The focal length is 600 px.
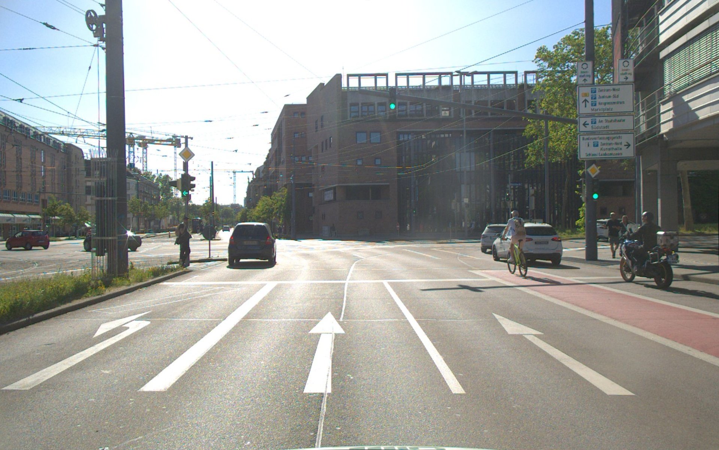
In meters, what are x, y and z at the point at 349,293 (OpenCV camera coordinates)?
(-0.35, 1.51, 13.24)

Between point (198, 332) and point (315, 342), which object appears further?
point (198, 332)

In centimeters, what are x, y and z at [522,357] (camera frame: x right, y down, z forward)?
(181, 149, 696)

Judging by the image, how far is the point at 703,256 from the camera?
2202 cm

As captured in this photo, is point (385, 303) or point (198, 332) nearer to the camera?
point (198, 332)

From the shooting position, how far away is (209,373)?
20.7 ft

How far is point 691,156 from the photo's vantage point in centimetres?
2713

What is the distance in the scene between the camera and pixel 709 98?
1947 cm

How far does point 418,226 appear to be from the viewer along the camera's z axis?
256ft

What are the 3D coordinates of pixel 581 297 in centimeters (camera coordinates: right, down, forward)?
(439, 148, 1229)

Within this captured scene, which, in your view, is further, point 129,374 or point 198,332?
point 198,332

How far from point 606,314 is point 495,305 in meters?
1.99

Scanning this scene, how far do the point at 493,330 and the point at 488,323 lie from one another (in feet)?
2.26

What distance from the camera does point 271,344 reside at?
301 inches

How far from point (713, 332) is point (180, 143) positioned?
1830cm

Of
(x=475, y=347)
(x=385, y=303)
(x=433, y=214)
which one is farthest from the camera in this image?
(x=433, y=214)

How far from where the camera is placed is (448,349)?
24.2 ft

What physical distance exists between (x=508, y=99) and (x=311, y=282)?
68.5 metres

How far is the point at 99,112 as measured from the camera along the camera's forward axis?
14.5 meters

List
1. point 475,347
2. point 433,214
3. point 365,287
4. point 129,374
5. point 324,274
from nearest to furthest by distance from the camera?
point 129,374
point 475,347
point 365,287
point 324,274
point 433,214

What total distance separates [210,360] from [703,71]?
19.5 metres

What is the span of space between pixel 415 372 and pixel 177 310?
5644 mm

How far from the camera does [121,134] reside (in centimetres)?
1495
